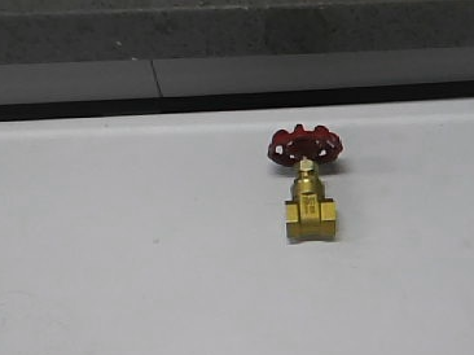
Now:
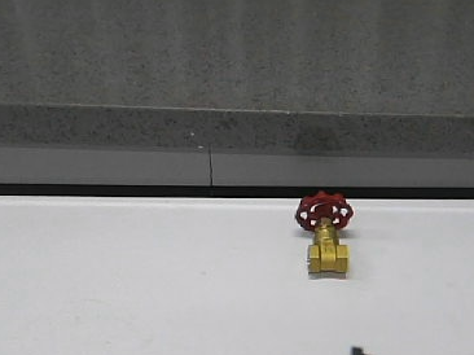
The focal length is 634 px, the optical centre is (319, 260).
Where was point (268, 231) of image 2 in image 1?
[237, 164]
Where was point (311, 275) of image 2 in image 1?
[290, 239]
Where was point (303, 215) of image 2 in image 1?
[279, 150]
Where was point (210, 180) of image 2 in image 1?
[159, 91]
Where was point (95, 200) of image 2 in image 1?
[15, 127]
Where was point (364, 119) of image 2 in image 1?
[355, 11]
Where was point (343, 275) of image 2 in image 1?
[331, 237]
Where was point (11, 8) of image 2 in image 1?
out of view
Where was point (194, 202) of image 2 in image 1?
[142, 123]
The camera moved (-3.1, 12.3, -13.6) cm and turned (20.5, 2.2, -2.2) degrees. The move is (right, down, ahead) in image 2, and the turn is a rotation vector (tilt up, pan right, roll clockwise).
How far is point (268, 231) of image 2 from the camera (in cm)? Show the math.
Match in image 1: (237, 164)
Lens distortion: small
Corrected for the turn = (237, 164) rotated by (-20.5, -2.2, 2.2) degrees = (210, 390)
Parallax in y = 390 - 231 = 159 px
Pixels from centre = 390 - 260 = 130 px
Depth = (focal length * move down - pixels from centre * move ahead) / parallax = (634 * 12.3 - 130 * (-13.6)) / 159 = (7798.2 - (-1768)) / 159 = 9566.2 / 159 = 60.2 cm
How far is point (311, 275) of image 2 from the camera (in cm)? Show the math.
Match in image 1: (290, 239)
Lens distortion: small
Corrected for the turn = (290, 239) rotated by (-20.5, -2.2, 2.2) degrees = (259, 472)
Parallax in y = 472 - 275 = 197 px
Pixels from centre = 472 - 260 = 212 px
Depth = (focal length * move down - pixels from centre * move ahead) / parallax = (634 * 12.3 - 212 * (-13.6)) / 197 = (7798.2 - (-2883.2)) / 197 = 10681.4 / 197 = 54.2 cm
